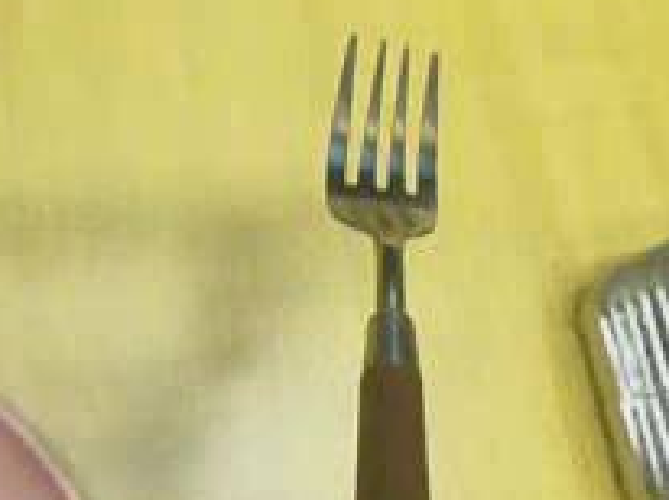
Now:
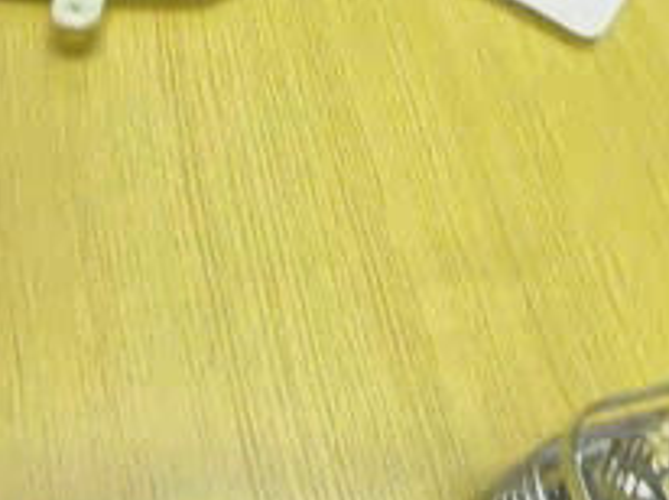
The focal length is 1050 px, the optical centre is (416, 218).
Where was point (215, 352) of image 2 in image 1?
[318, 121]
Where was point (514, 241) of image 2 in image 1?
[617, 31]
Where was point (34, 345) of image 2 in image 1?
[123, 106]
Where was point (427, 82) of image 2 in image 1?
out of view
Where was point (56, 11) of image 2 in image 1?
out of view
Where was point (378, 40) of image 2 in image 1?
out of view
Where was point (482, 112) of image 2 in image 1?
out of view
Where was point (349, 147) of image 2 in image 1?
out of view
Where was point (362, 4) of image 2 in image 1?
out of view
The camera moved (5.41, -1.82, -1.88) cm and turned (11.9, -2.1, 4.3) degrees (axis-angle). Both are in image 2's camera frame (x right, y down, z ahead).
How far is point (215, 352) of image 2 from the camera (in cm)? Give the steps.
In image 1: (318, 121)
Lens distortion: too large to triangulate
Depth: about 38.4 cm
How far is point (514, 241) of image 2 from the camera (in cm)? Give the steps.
In image 1: (617, 31)
Lens distortion: too large to triangulate
Depth: about 45.6 cm
